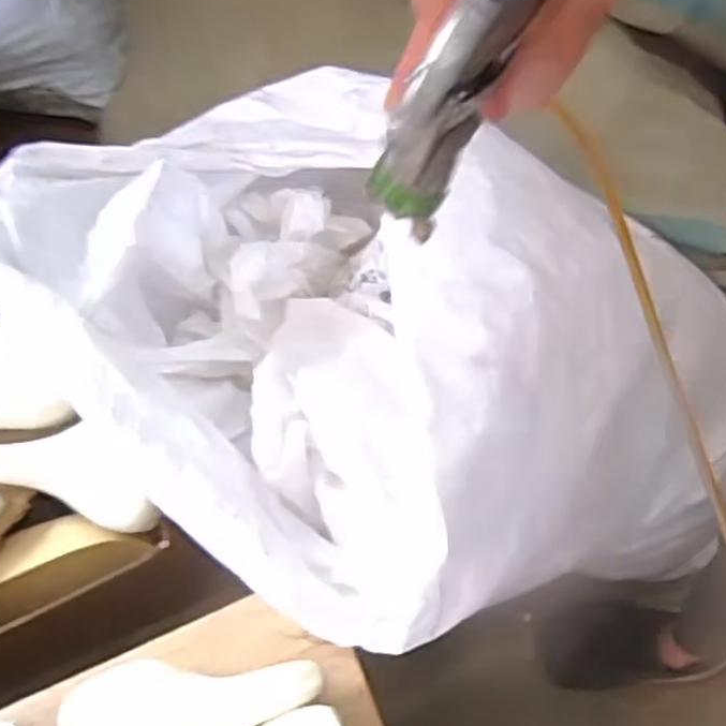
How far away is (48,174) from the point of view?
90.8cm

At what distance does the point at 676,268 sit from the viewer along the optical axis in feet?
3.18

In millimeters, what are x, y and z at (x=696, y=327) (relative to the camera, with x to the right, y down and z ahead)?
(451, -47, 972)

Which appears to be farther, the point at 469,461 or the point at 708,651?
the point at 708,651

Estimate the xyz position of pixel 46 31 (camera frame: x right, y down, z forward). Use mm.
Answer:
(-561, -603, 1554)

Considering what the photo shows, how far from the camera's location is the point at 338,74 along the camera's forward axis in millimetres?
850

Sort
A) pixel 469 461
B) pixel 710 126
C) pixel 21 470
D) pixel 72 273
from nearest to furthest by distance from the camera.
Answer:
pixel 469 461, pixel 72 273, pixel 21 470, pixel 710 126

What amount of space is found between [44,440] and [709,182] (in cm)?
103.1

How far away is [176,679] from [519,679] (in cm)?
61.8

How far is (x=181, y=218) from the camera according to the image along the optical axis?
0.89m

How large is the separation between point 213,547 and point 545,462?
30.8 centimetres

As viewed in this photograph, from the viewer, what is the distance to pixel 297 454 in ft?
2.57

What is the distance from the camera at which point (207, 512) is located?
2.409 feet

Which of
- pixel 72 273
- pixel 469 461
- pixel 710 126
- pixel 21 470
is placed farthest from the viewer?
pixel 710 126

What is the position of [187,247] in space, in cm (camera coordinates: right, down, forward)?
(-18.9, -12.8, 91.6)

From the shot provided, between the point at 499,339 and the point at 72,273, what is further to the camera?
the point at 72,273

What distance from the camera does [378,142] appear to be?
0.86 metres

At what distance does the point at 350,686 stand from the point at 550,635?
55.1cm

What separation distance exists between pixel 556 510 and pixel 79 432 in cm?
57.4

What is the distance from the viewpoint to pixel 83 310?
34.55 inches

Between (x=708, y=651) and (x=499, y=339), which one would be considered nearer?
(x=499, y=339)

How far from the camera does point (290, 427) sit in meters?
0.78

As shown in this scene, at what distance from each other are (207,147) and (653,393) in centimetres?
57.4
